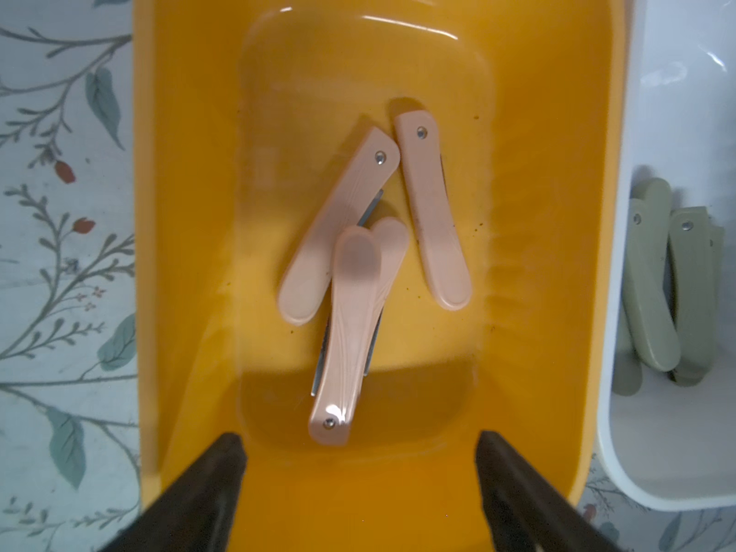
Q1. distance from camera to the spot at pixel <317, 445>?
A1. 155 millimeters

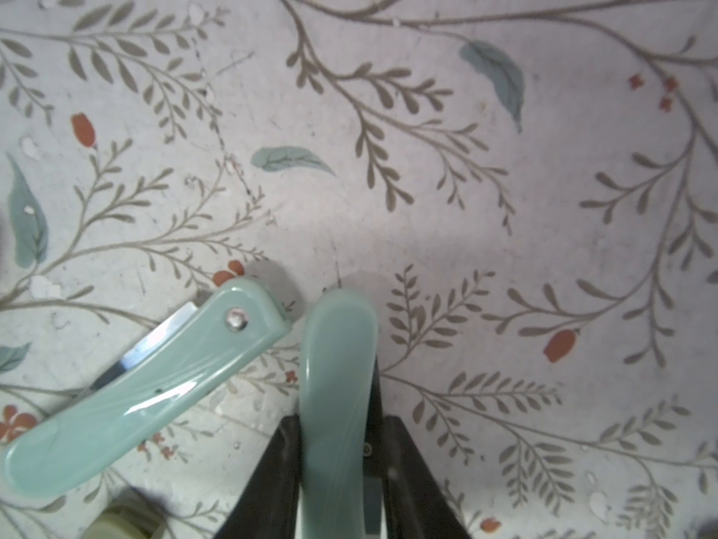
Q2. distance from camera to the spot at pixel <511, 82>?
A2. 90 millimeters

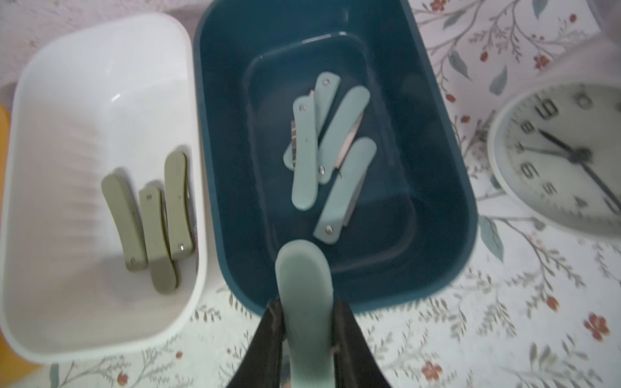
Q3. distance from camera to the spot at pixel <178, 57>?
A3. 222 millimeters

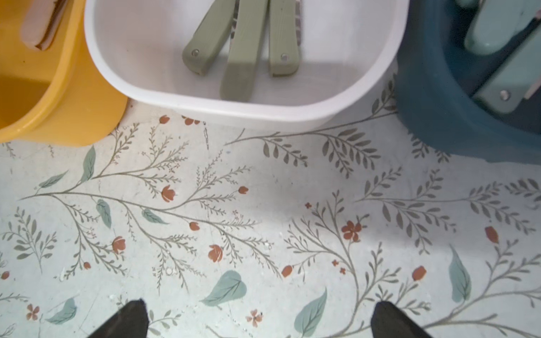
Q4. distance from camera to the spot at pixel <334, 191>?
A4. 170 millimeters

